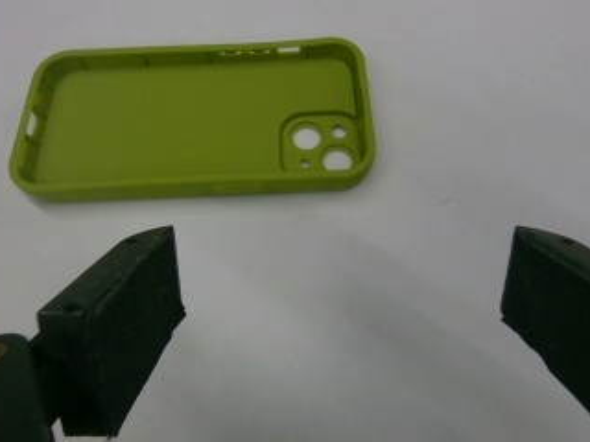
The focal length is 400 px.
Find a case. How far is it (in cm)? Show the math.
Position in the image: (194, 124)
Opposite edges: (18, 129), (370, 112)
Size in pixels = √((370 − 18)² + (129 − 112)²) = 352 px
True size ≈ 15.4 cm
Depth = focal length × true size ÷ size in pixels = 400 × 15.4 ÷ 352 = 17.5 cm
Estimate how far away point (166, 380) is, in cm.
14.5
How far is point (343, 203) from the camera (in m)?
0.171
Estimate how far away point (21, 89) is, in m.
0.199
